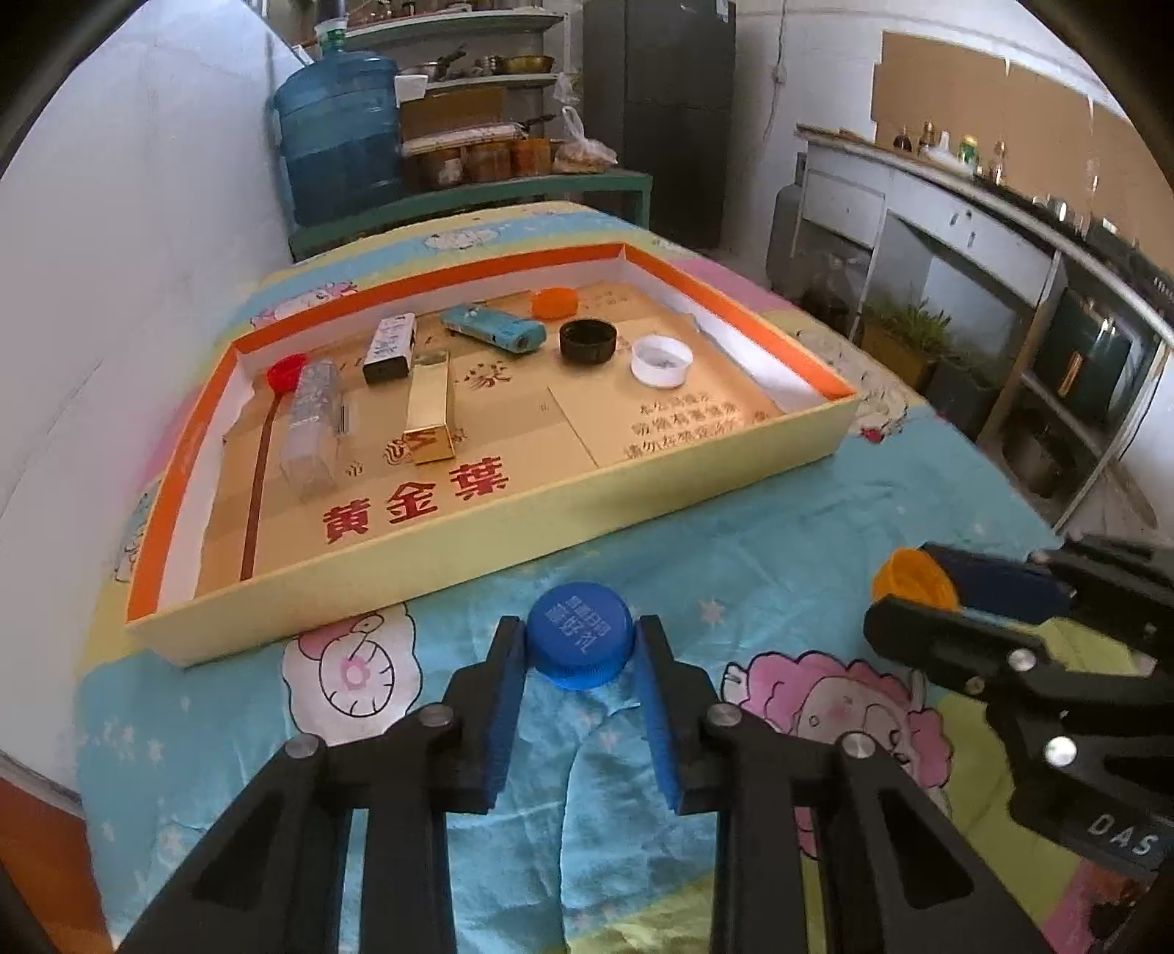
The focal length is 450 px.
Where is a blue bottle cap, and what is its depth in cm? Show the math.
Location: (580, 637)
Edge pixels: (580, 582), (580, 689)
Size in pixels = 689 - 582 = 107 px
Real size ≈ 3.0 cm
Distance from the camera = focal length × real size / size in pixels = 450 × 3.0 / 107 = 12.6 cm
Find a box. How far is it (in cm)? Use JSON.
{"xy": [409, 531], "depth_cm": 11.6}
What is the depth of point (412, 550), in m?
0.121
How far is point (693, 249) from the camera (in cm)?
190.7
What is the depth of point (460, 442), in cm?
18.7
